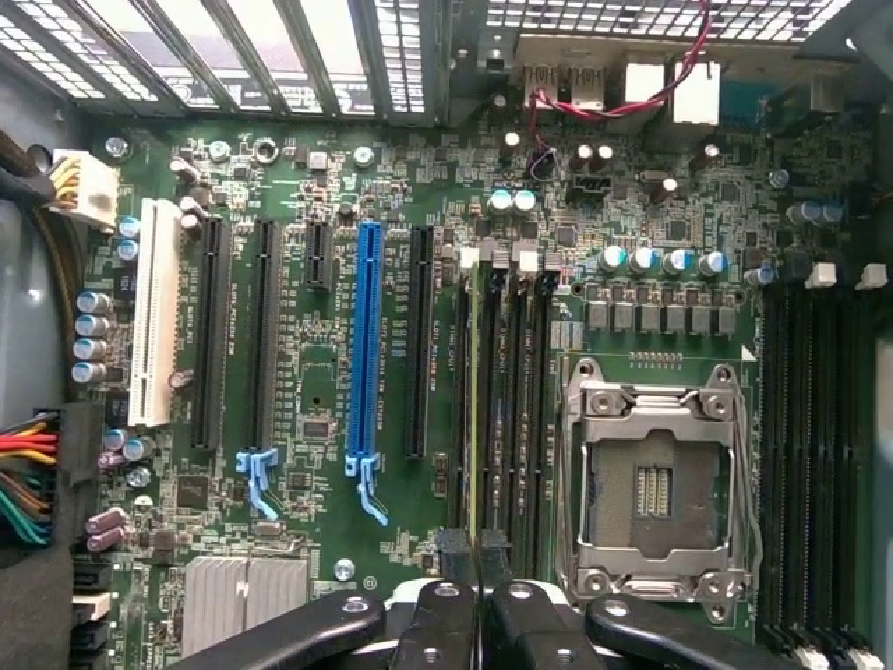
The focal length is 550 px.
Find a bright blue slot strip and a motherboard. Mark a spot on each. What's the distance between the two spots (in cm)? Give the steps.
Bright blue slot strip: pixel (360, 459), depth ≈ 20.9 cm
Motherboard: pixel (383, 338), depth ≈ 22.1 cm
Difference in the image plane ≈ 4.7 cm
Depth difference = 22.1 - 20.9 = 1.2 cm
Distance = √(difference in the image plane² + depth difference²) = √(4.7² + 1.2²) = 4.9 cm
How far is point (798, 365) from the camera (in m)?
0.220
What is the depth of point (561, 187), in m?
0.225
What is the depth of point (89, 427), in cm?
20.7
